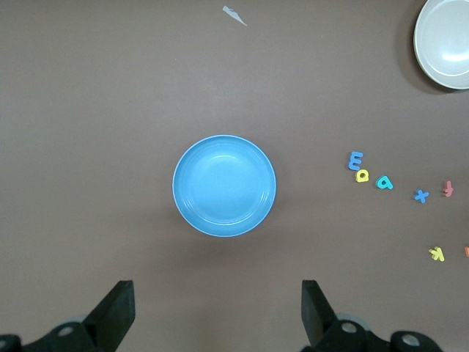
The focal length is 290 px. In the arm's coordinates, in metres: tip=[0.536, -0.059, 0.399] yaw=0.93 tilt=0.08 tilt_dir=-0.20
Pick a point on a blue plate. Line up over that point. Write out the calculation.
Blue plate: pixel (223, 180)
Where the gripper would land: (224, 178)
Error right in the picture: about -0.001 m
Error up in the picture: about -0.003 m
Picture right, in the arm's axes = (cos(yaw), sin(yaw)) = (cos(0.93), sin(0.93)) = (0.598, 0.802)
Picture up, in the arm's axes = (-sin(yaw), cos(yaw)) = (-0.802, 0.598)
Move = error right * picture right + error up * picture up = -0.001 * (0.598, 0.802) + (-0.003) * (-0.802, 0.598) = (0.002, -0.003) m
Goal = tip + move = (0.536, -0.059) + (0.002, -0.003) = (0.538, -0.062) m
Distance to move = sqrt(0.002^2 + (-0.003)^2) = 0.004 m
Lined up before moving (within 0.02 m)? 0.004 < 0.02, so yes
